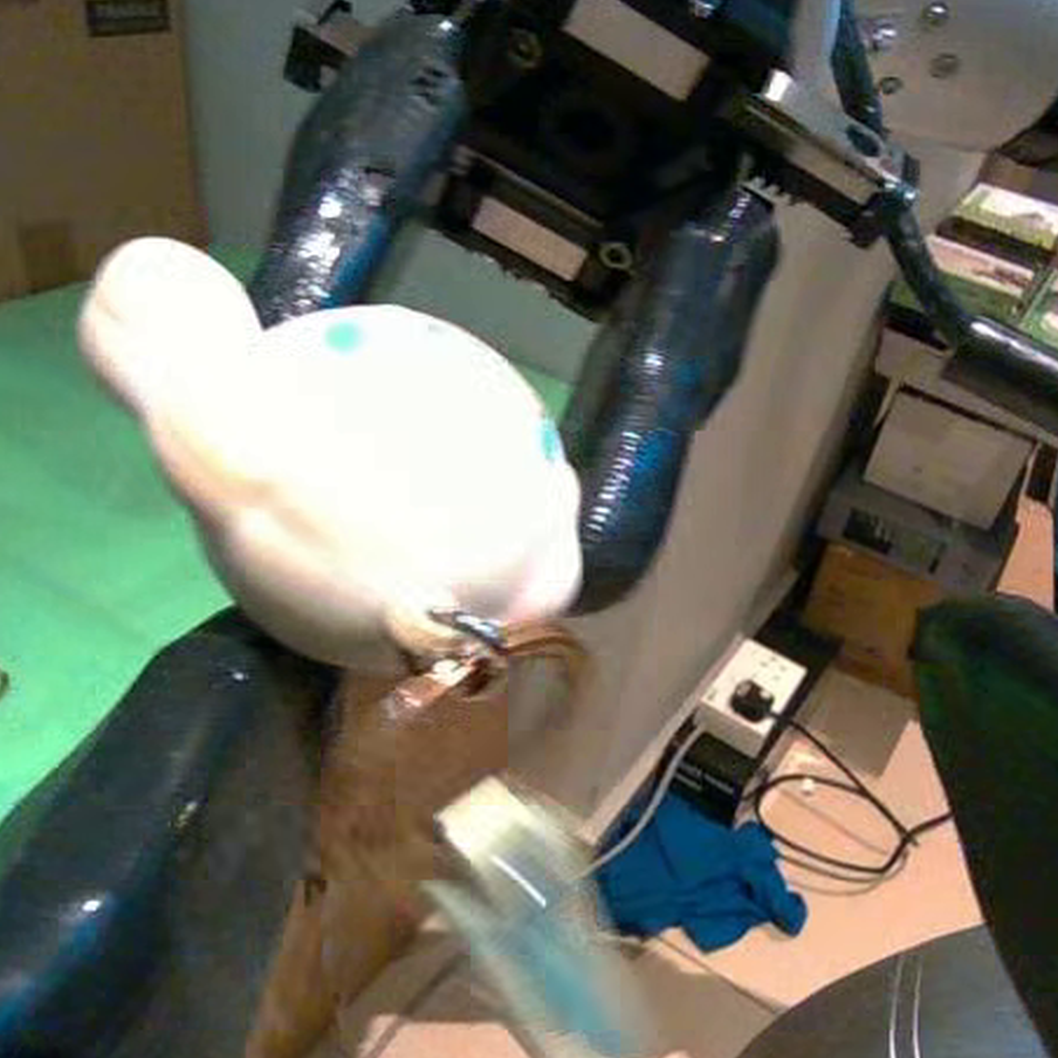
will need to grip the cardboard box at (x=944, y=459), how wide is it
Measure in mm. 170 millimetres.
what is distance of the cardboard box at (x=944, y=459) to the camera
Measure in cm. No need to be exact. 114 centimetres.
